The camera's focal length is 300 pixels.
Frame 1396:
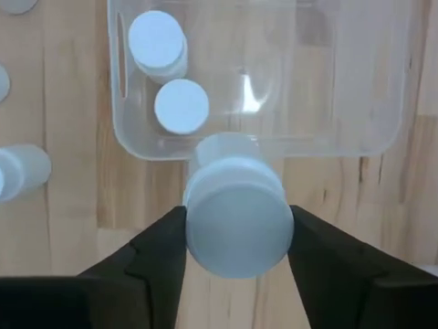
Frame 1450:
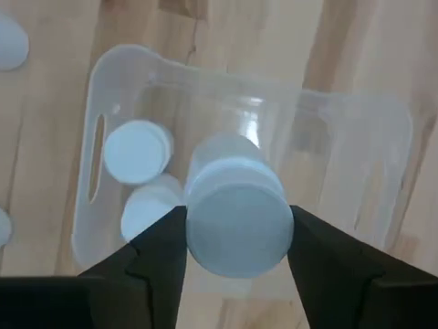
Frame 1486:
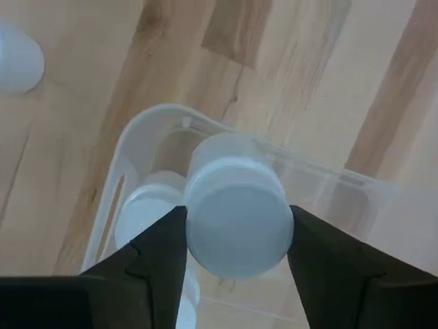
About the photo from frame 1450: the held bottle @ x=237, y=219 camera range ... 9.3 cm
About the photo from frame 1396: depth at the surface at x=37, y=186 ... 24.7 cm
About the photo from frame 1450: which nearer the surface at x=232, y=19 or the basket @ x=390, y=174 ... the surface at x=232, y=19
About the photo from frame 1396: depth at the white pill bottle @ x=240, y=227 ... 9.4 cm
